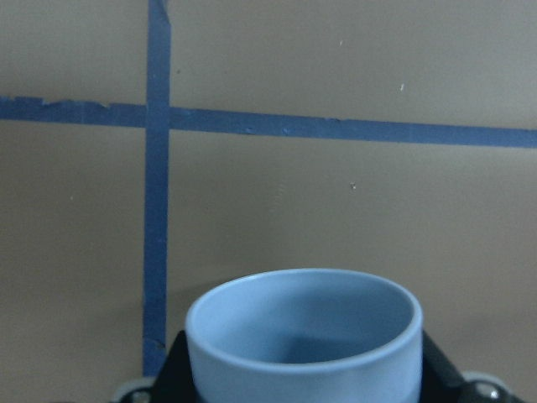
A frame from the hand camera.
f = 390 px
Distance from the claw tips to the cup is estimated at 9mm.
